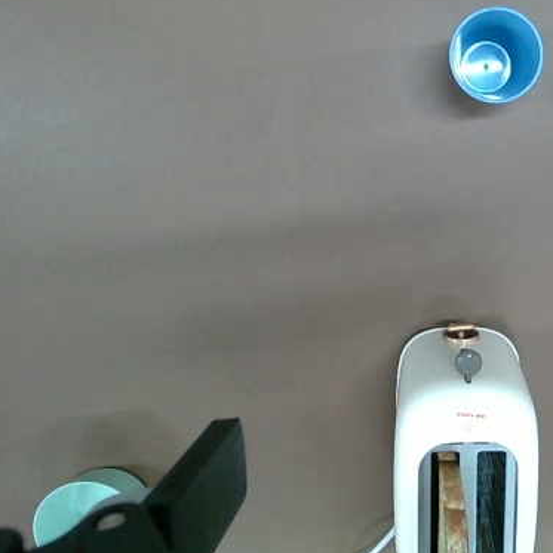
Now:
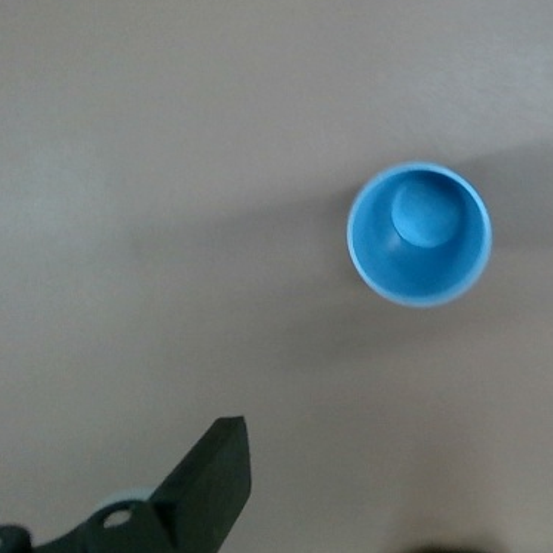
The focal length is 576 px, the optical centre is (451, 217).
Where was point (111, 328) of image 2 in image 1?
[242, 128]
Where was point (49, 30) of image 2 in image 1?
out of view
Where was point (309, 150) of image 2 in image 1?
[408, 11]
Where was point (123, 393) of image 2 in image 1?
[243, 179]
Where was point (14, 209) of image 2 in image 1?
[183, 29]
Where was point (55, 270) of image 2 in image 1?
[207, 79]
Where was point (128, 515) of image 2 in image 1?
on the gripper
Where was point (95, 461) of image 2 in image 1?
[214, 231]
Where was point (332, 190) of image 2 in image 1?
[421, 43]
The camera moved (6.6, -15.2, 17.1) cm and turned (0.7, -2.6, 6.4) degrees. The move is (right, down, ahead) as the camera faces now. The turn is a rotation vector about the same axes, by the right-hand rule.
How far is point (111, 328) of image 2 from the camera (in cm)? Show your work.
In image 1: (242, 128)
Lens distortion: small
With the camera's turn undone = (242, 128) rotated by (-0.7, 2.6, -6.4) degrees = (263, 158)
Shift in y = 158 − 328 = -170 px
Pixels from centre = 158 − 217 = -59 px
Depth = (focal length × move down − pixels from centre × move ahead) ÷ shift = (576 × (-15.2) − (-59) × 17.1) ÷ (-170) = (-8755.2 − (-1008.9)) ÷ (-170) = -7746.3 ÷ (-170) = 45.6 cm
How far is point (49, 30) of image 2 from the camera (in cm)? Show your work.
In image 1: out of view, so can't triangulate
Depth by eye ≈ 41.8 cm
